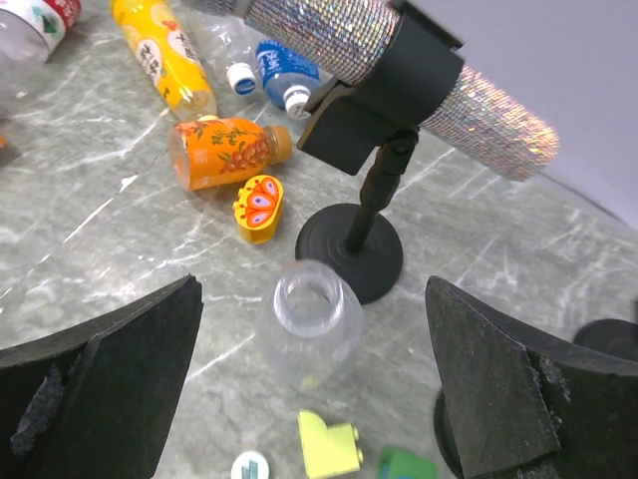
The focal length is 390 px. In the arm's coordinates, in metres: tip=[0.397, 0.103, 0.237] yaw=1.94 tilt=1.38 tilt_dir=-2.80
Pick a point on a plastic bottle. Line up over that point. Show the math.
Plastic bottle: pixel (224, 40)
Going straight down, the gripper lands at: (290, 379)
Gap right in the picture ≈ -0.098 m
Gap up in the picture ≈ 0.376 m
Picture right, in the arm's axes = (cos(yaw), sin(yaw)) = (cos(1.94), sin(1.94)) = (-0.361, 0.933)
Picture up, in the arm's axes = (-sin(yaw), cos(yaw)) = (-0.933, -0.361)
Move = gap right * picture right + gap up * picture up = -0.098 * (-0.361, 0.933) + 0.376 * (-0.933, -0.361) = (-0.315, -0.227) m
Target = tip + move = (0.397, 0.103) + (-0.315, -0.227) = (0.082, -0.124) m
Length of the move = sqrt((-0.315)^2 + (-0.227)^2) = 0.388 m
Lined up before the move (within 0.02 m)? 0.388 >= 0.02, so no
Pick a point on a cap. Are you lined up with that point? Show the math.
Cap: pixel (240, 75)
Going straight down, the gripper lands at: (290, 379)
Gap right in the picture ≈ -0.072 m
Gap up in the picture ≈ 0.315 m
Picture right, in the arm's axes = (cos(yaw), sin(yaw)) = (cos(1.94), sin(1.94)) = (-0.361, 0.933)
Picture up, in the arm's axes = (-sin(yaw), cos(yaw)) = (-0.933, -0.361)
Move = gap right * picture right + gap up * picture up = -0.072 * (-0.361, 0.933) + 0.315 * (-0.933, -0.361) = (-0.268, -0.181) m
Target = tip + move = (0.397, 0.103) + (-0.268, -0.181) = (0.129, -0.078) m
Length of the move = sqrt((-0.268)^2 + (-0.181)^2) = 0.323 m
Lined up (within 0.02 m)? 0.323 >= 0.02, so no
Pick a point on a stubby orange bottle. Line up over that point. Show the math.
Stubby orange bottle: pixel (215, 152)
Going straight down, the gripper lands at: (290, 379)
Gap right in the picture ≈ -0.080 m
Gap up in the picture ≈ 0.189 m
Picture right, in the arm's axes = (cos(yaw), sin(yaw)) = (cos(1.94), sin(1.94)) = (-0.361, 0.933)
Picture up, in the arm's axes = (-sin(yaw), cos(yaw)) = (-0.933, -0.361)
Move = gap right * picture right + gap up * picture up = -0.080 * (-0.361, 0.933) + 0.189 * (-0.933, -0.361) = (-0.147, -0.143) m
Target = tip + move = (0.397, 0.103) + (-0.147, -0.143) = (0.250, -0.040) m
Length of the move = sqrt((-0.147)^2 + (-0.143)^2) = 0.205 m
Lined up before the move (within 0.02 m)? 0.205 >= 0.02, so no
